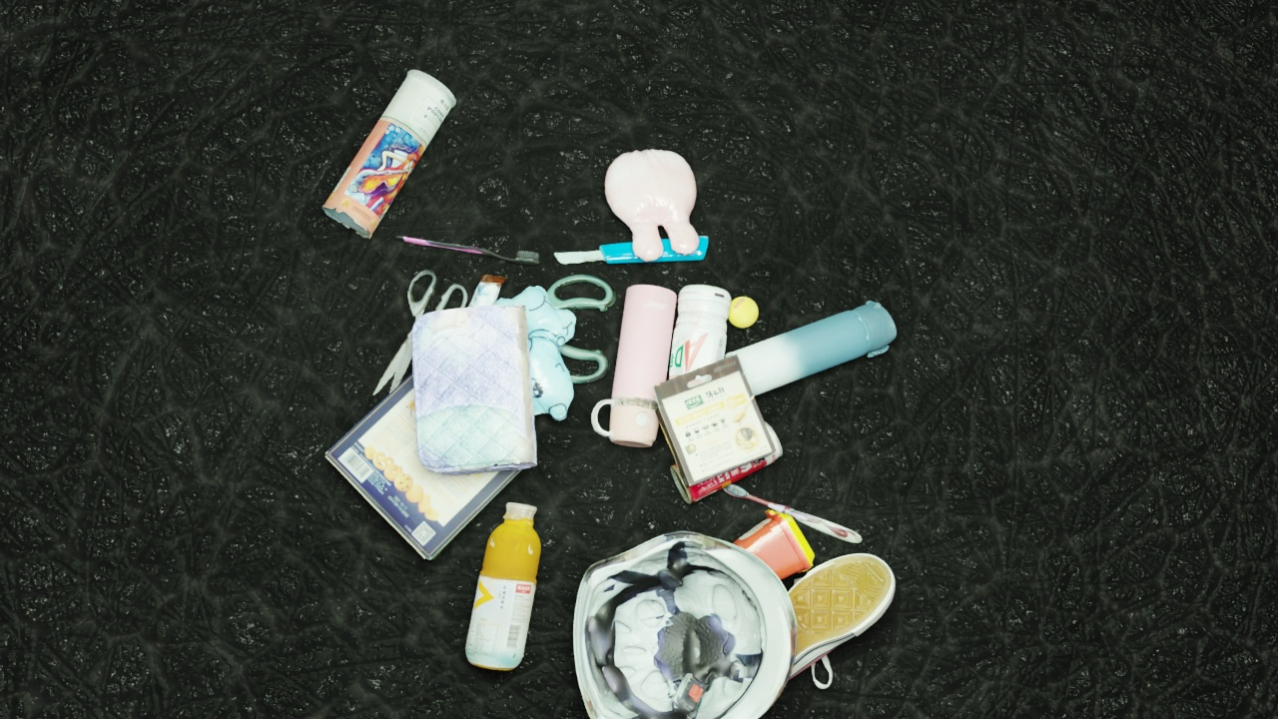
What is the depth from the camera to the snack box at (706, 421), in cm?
109.4
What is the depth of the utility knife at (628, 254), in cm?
120.4
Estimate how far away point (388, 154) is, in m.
1.139
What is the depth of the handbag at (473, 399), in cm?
107.3
